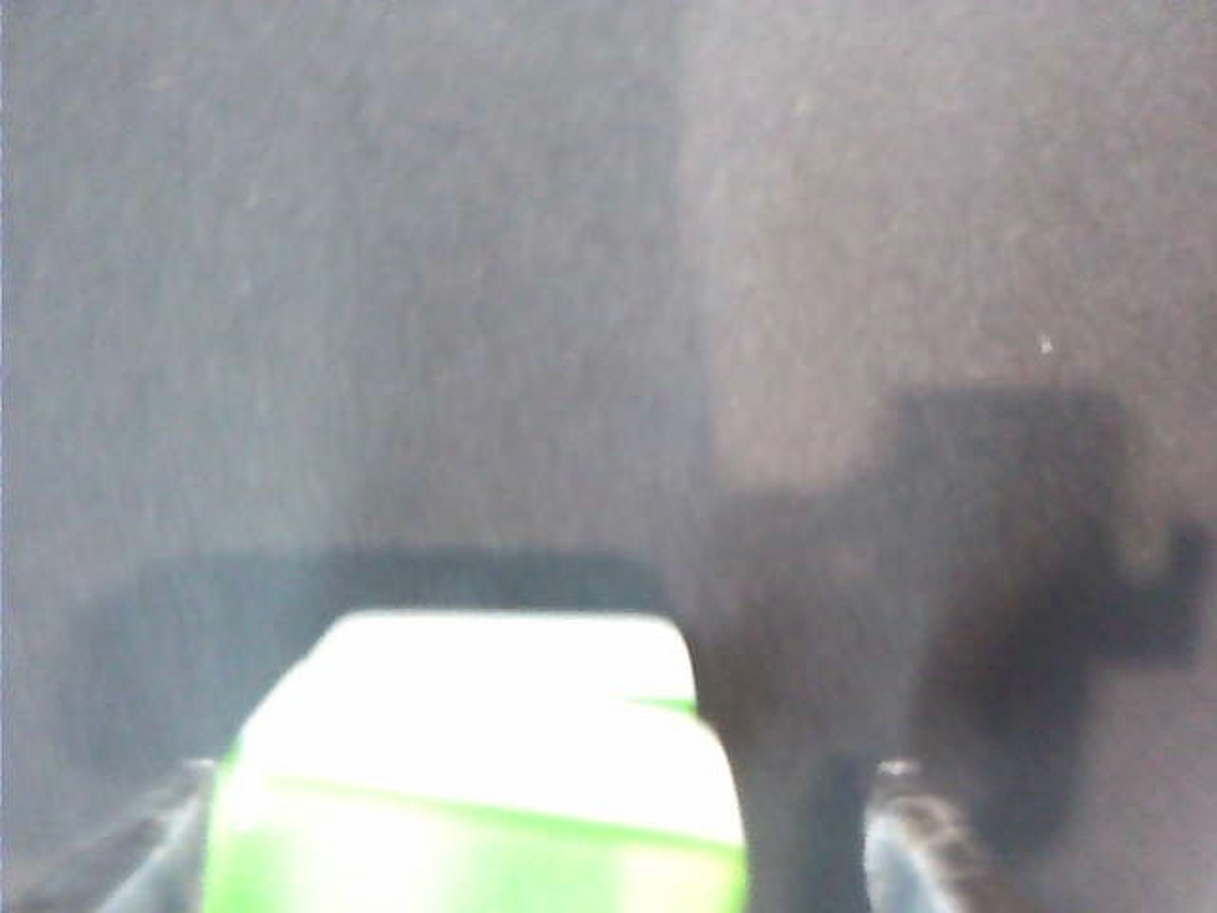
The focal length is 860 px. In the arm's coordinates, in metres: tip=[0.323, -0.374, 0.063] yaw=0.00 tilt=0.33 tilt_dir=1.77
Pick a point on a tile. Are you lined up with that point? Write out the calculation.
Tile: pixel (478, 780)
Spot straight below the gripper: (566, 714)
Offset right in the picture ≈ -0.002 m
Offset up in the picture ≈ 0.014 m, ignoring height (the point only appears below the landing spot because of the viewpoint)
Picture right, in the arm's axes = (cos(yaw), sin(yaw)) = (cos(0.00), sin(0.00)) = (1.000, 0.000)
Picture up, in the arm's axes = (-sin(yaw), cos(yaw)) = (0.000, 1.000)
Move = offset right × picture right + offset up × picture up = -0.002 × (1.000, 0.000) + 0.014 × (0.000, 1.000) = (-0.002, 0.014) m
New position = tip + move = (0.323, -0.374) + (-0.002, 0.014) = (0.321, -0.360) m
Length of the move = √((-0.002)² + 0.014²) = 0.014 m
Lined up (within 0.02 m)? 0.014 < 0.02, so yes
